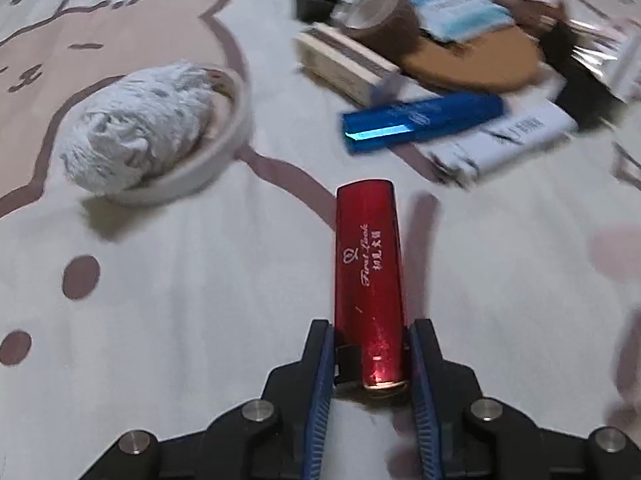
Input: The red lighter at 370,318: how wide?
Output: 2.2cm
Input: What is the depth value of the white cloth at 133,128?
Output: 13.1cm
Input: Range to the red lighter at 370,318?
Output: 12.3cm
